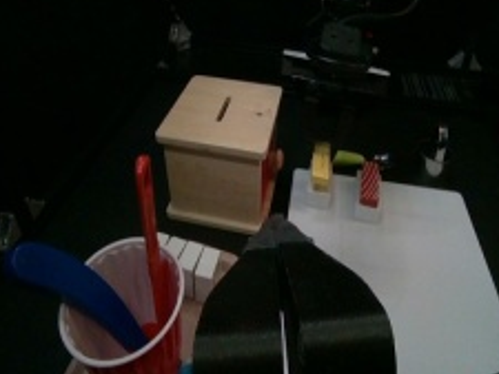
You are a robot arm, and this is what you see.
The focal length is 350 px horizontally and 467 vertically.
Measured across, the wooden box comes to 16.9cm.
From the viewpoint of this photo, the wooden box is 45.9cm away.
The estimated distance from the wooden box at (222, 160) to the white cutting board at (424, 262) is 28.8cm.
